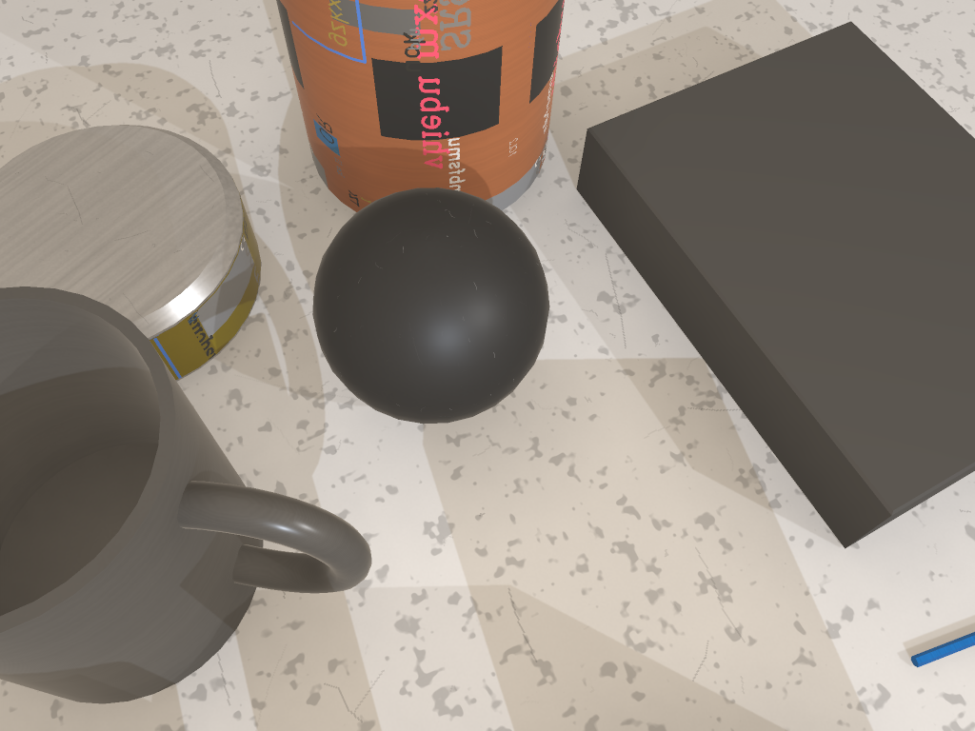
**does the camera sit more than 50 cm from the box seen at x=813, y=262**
No.

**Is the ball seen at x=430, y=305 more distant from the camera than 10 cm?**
Yes.

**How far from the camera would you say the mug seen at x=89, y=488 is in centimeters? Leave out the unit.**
24.6

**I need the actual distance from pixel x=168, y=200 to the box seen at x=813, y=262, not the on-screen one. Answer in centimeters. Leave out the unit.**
19.5

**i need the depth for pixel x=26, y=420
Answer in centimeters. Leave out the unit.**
22.3

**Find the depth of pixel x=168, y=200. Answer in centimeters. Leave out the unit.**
25.7

